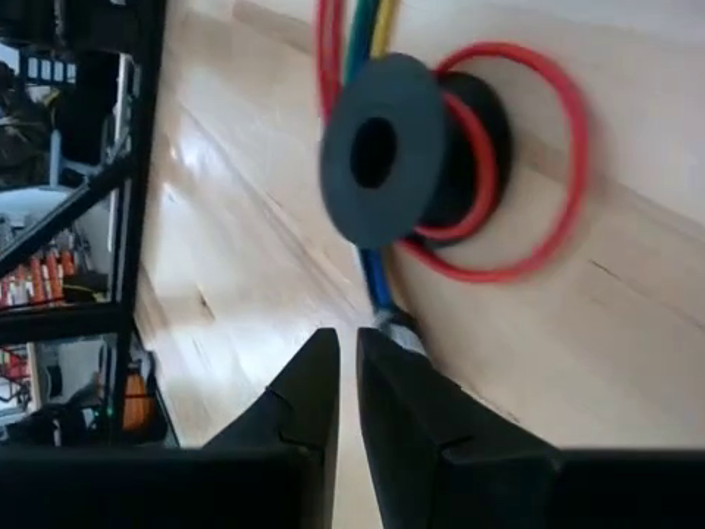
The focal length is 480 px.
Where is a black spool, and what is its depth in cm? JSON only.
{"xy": [398, 159], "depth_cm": 16.2}
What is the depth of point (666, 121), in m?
0.122
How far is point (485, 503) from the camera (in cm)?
5.2
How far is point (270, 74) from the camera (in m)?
0.296
